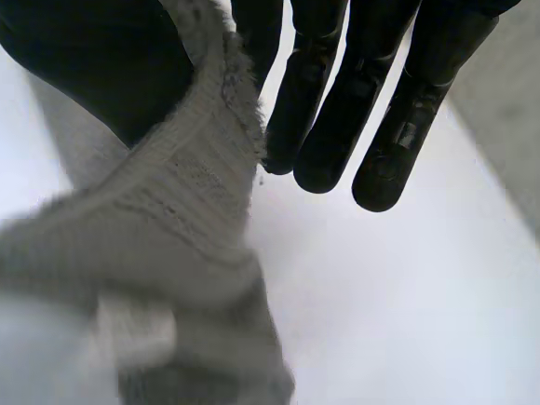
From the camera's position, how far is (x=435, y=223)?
1.611 ft

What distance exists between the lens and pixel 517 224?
59.6 cm

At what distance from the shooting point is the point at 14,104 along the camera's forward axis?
1.041 ft

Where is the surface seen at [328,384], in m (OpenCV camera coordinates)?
(0.054, 0.170, 0.343)

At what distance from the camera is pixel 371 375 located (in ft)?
1.20

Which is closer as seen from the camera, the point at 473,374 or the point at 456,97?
the point at 473,374

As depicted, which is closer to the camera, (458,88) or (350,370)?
(350,370)

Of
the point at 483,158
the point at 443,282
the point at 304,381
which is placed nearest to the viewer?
the point at 304,381

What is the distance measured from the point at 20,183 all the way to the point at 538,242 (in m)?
0.72

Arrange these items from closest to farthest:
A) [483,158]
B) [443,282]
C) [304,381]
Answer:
[304,381]
[443,282]
[483,158]

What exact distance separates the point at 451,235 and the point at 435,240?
0.125ft

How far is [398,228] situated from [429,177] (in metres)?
0.12

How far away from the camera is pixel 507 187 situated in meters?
0.62

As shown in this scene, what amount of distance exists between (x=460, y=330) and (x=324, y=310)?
19.2 cm

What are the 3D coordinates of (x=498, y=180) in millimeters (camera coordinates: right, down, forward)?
(391, -38, 629)

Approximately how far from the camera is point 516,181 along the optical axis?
0.61 m

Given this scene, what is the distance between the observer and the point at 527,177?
1.970 feet

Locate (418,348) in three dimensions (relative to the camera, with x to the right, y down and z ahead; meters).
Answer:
(0.162, 0.159, 0.401)

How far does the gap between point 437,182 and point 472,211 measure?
7.6 centimetres

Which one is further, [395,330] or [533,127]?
[533,127]

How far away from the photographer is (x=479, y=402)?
0.41 m

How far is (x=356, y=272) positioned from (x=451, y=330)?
0.469 ft

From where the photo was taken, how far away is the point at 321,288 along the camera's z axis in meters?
0.37
